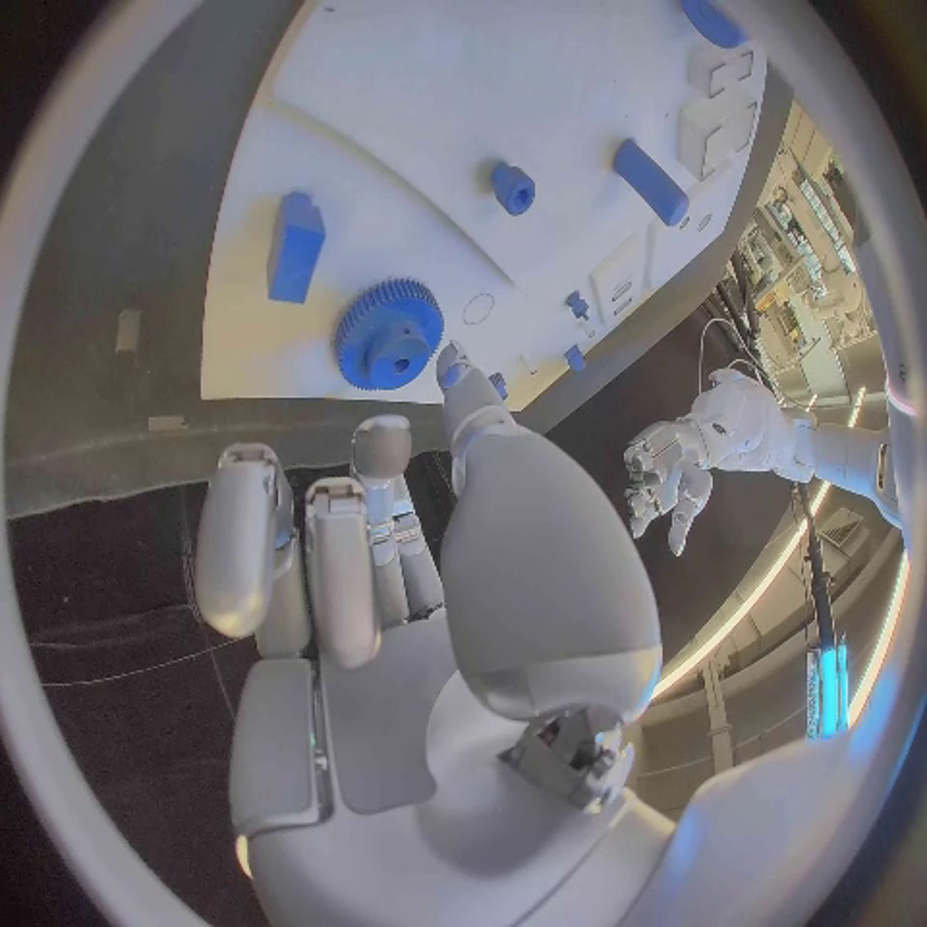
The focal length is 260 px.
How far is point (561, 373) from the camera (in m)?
0.359
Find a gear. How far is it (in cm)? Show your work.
Position in the image: (389, 335)
Edge pixels: (345, 378), (431, 292)
Span in pixels = √((431 - 345)² + (378 - 292)²) = 122 px
Real span ≈ 5.6 cm
Depth = focal length × real span / span in pixels = 260 × 5.6 / 122 = 11.9 cm
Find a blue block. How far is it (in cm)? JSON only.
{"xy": [296, 244], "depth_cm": 5.3}
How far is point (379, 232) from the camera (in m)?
0.086
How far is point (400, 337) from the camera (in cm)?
11.5
